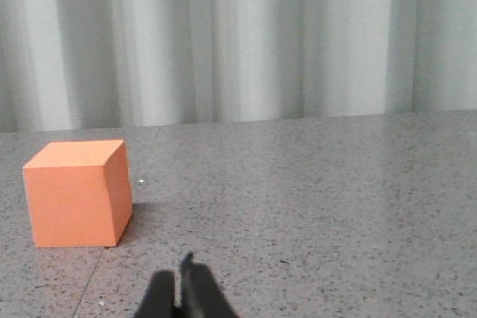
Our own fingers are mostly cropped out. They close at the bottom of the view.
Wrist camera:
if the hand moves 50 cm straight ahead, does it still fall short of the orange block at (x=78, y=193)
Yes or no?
no

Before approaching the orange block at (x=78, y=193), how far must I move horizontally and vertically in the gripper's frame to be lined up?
left: 0.070 m, then down: 0.092 m

